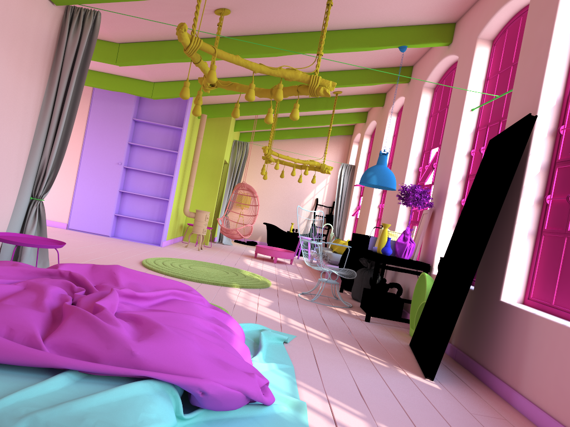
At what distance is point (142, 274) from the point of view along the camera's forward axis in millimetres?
3491

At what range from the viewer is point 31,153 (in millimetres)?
4886

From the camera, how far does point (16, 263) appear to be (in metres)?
3.32

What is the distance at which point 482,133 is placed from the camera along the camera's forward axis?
5.73m

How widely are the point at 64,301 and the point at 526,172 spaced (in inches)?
143

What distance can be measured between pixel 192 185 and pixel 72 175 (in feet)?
7.59

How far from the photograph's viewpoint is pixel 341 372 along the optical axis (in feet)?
12.0

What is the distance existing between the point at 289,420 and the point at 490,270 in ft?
8.67

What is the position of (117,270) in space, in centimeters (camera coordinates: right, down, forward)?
(-116, 36, 341)

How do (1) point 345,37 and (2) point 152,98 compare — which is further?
(2) point 152,98

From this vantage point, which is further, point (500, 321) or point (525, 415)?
point (500, 321)

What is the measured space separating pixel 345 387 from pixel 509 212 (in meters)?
2.16

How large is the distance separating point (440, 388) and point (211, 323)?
190 cm

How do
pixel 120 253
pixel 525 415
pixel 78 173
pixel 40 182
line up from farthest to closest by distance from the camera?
1. pixel 78 173
2. pixel 120 253
3. pixel 40 182
4. pixel 525 415

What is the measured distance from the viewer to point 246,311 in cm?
516

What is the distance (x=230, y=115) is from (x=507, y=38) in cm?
645

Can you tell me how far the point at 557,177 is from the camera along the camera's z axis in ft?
13.3

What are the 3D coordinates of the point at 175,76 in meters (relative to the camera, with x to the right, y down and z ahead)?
(-1.88, -2.45, 8.45)

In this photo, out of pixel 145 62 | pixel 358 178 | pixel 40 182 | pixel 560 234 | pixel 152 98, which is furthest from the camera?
pixel 358 178

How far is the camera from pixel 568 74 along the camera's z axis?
4144 mm

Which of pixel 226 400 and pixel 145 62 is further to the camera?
pixel 145 62

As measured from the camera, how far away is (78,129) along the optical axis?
947cm

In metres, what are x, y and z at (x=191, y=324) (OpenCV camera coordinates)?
(-0.52, 0.59, 2.77)
